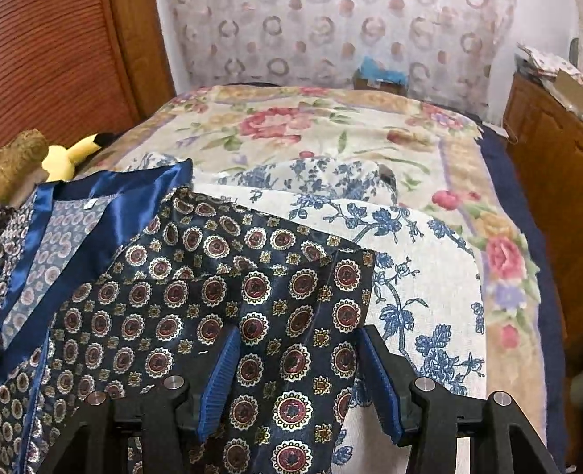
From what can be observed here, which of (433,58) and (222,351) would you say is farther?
(433,58)

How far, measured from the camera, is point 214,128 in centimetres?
92.5

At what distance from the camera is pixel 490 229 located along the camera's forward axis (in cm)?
51.1

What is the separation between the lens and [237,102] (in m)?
1.07

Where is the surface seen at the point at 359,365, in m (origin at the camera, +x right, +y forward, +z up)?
(0.028, 0.103, -0.053)

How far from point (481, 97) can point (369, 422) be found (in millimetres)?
1996

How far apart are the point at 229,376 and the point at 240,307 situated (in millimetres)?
39

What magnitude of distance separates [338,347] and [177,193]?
0.14 meters

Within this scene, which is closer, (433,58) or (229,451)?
(229,451)

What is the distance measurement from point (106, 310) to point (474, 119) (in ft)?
6.59

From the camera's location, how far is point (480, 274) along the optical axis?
0.44m

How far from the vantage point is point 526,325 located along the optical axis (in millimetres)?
355

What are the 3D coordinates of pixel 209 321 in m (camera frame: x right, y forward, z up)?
(-0.040, 0.125, -0.040)

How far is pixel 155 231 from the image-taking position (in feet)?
0.53

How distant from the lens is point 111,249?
0.15m

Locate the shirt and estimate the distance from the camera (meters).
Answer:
(163, 303), 0.134 meters

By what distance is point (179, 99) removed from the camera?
1.13 metres

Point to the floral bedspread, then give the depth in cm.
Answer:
[350,142], 78.6 cm
